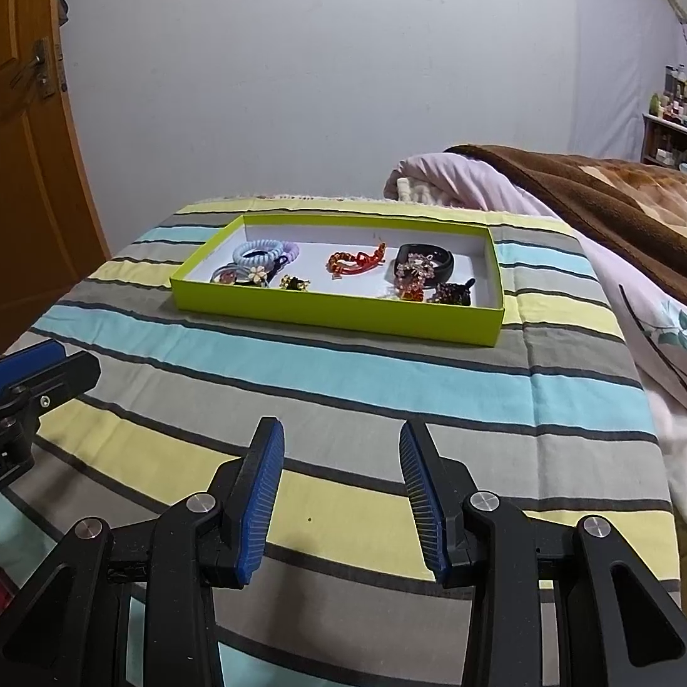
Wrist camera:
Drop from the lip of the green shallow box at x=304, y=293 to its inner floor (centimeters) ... 3.1
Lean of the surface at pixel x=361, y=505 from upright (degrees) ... 90
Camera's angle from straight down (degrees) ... 49
